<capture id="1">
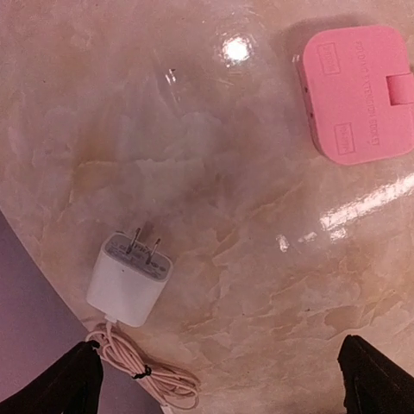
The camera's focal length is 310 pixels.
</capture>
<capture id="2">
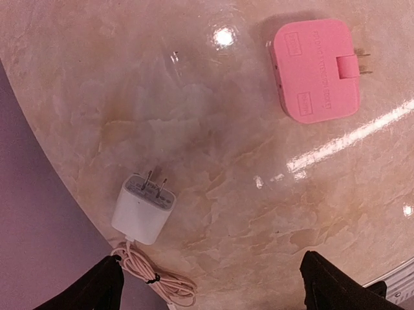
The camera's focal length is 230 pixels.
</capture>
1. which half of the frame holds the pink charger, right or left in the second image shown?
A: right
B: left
A
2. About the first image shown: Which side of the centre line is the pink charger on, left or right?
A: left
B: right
B
